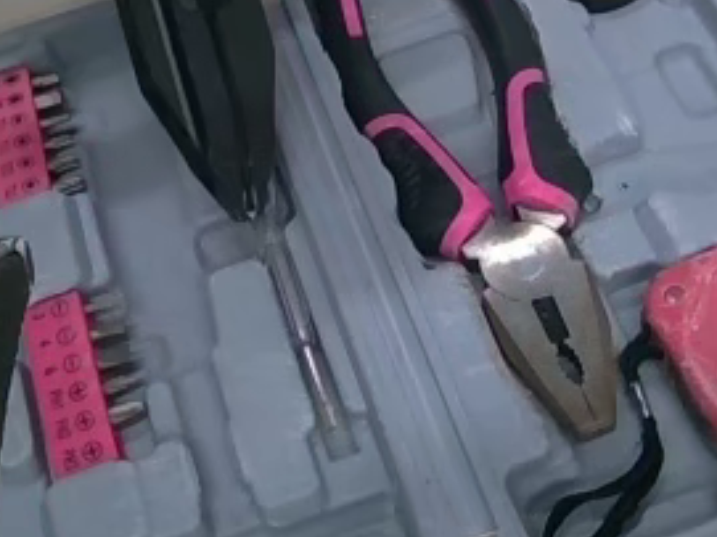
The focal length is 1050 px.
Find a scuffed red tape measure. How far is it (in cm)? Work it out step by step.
Pixel: (70, 398)
Edges: (46, 299), (86, 467)
Span in the image = √((86 − 46)² + (467 − 299)²) = 173 px
True span ≈ 4.4 cm
Distance from the camera = focal length × true span / span in the image = 1050 × 4.4 / 173 = 26.7 cm
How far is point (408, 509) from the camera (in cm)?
23.0
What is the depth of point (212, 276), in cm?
26.4
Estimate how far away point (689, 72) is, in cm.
28.4
